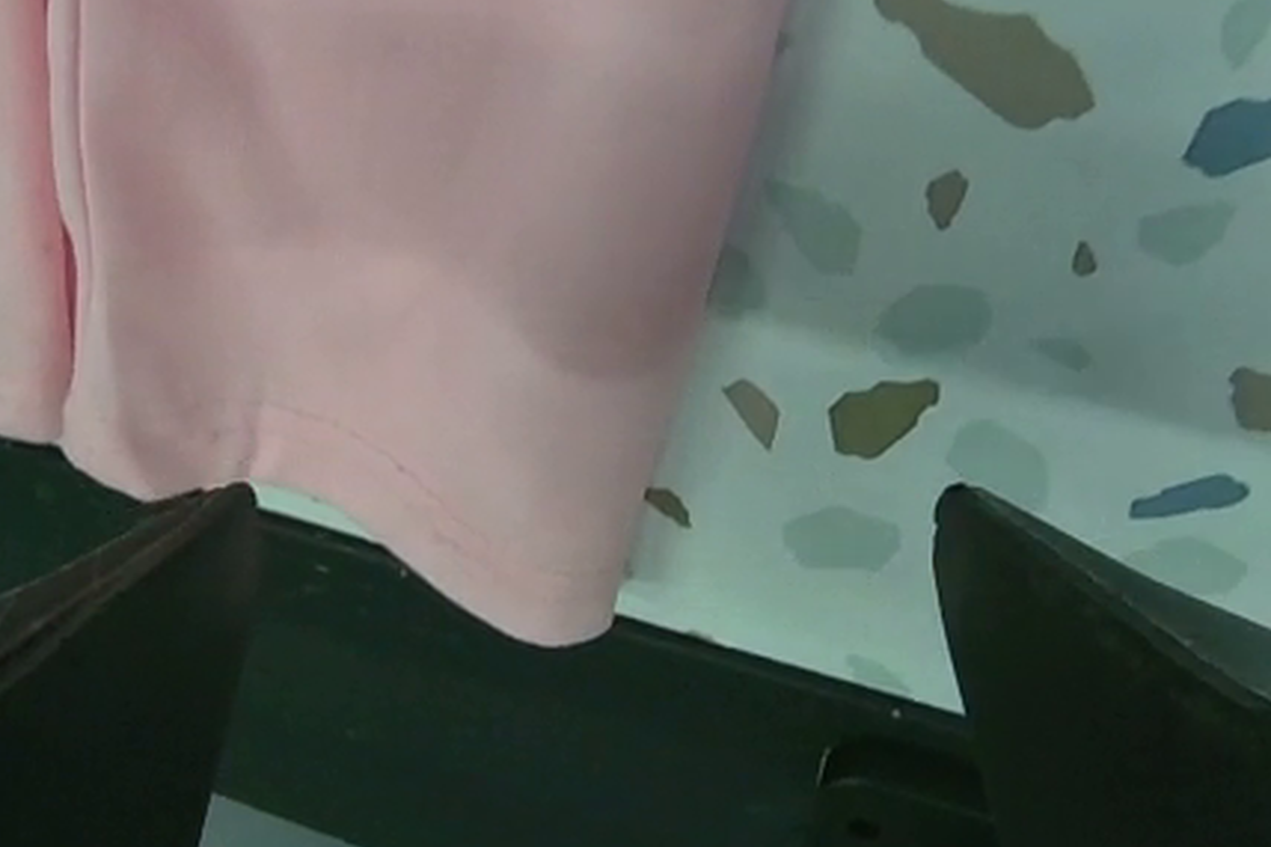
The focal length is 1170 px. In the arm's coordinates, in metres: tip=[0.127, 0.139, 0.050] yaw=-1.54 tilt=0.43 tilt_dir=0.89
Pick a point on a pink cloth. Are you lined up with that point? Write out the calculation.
Pink cloth: at (215, 40)
Spot straight below the gripper: (683, 339)
Error right in the image ≈ -0.077 m
Error up in the image ≈ 0.039 m
Image right, in the arm's axes = (cos(yaw), sin(yaw)) = (cos(-1.54), sin(-1.54)) = (0.031, -1.000)
Image up, in the arm's axes = (-sin(yaw), cos(yaw)) = (1.000, 0.031)
Move = error right * image right + error up * image up = -0.077 * (0.031, -1.000) + 0.039 * (1.000, 0.031) = (0.037, 0.078) m
Goal = tip + move = (0.127, 0.139) + (0.037, 0.078) = (0.164, 0.217) m
Length of the move = sqrt(0.037^2 + 0.078^2) = 0.086 m
Lined up (within 0.02 m)? 0.086 >= 0.02, so no
